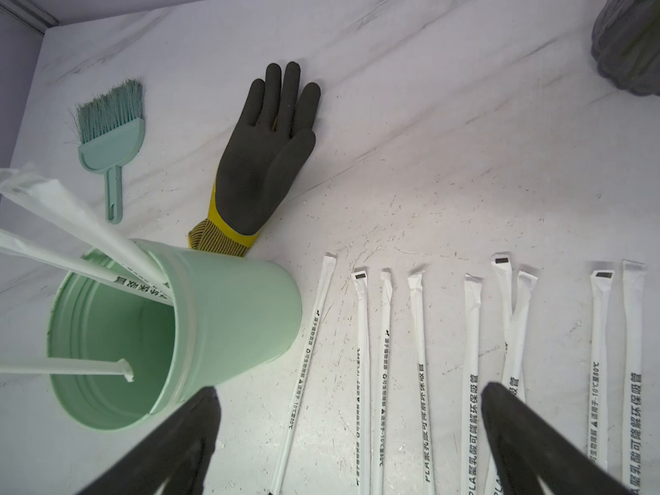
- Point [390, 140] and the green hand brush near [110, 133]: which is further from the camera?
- the green hand brush near [110, 133]
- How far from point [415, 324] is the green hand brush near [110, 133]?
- about 48.8 cm
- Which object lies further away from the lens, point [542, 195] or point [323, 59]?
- point [323, 59]
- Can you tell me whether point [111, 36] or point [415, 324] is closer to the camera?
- point [415, 324]
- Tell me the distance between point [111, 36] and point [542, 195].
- about 65.6 cm
